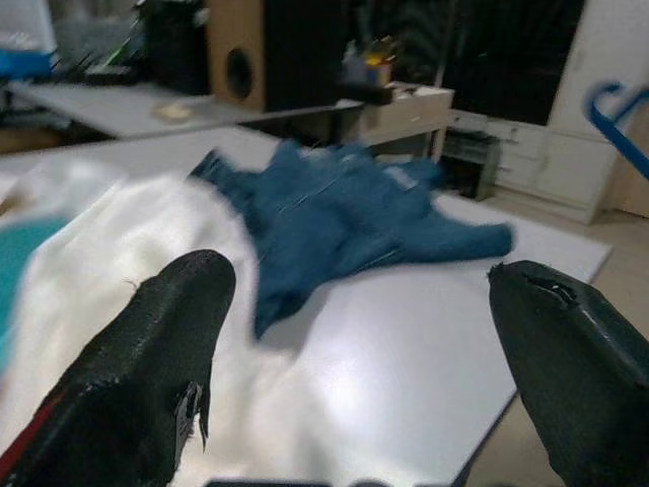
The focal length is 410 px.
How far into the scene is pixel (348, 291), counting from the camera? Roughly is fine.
0.35 m
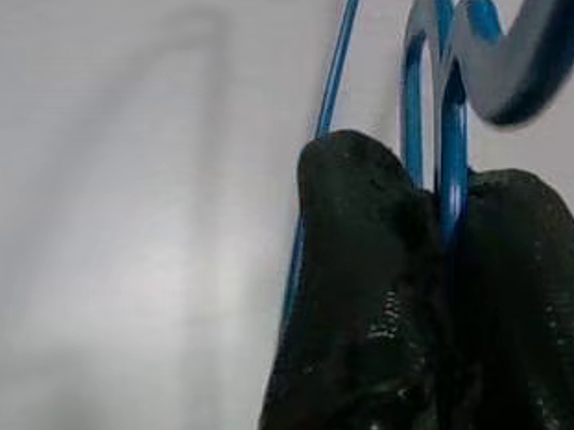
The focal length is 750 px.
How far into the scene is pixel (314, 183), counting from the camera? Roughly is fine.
0.08 m
